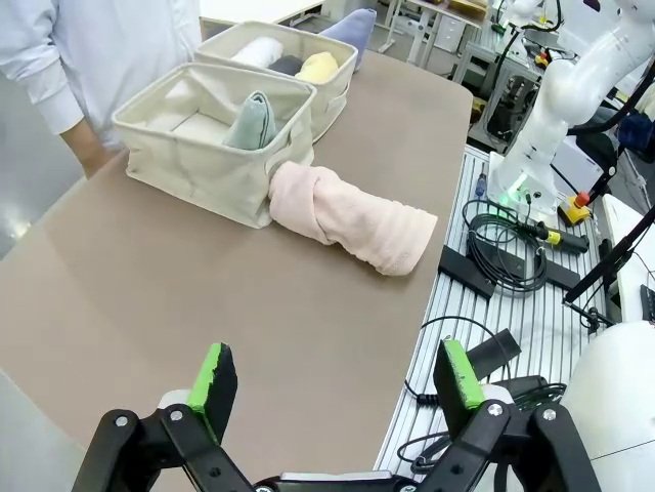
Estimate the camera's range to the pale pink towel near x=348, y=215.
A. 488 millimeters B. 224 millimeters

A

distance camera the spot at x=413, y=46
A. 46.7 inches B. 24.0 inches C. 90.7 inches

C

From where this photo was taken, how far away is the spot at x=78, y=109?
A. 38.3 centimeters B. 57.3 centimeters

B

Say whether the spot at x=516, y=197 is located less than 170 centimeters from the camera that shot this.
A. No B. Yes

B

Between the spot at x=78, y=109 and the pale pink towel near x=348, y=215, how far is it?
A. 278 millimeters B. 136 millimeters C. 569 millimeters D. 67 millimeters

C

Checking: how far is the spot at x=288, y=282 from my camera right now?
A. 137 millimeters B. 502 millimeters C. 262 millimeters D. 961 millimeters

B

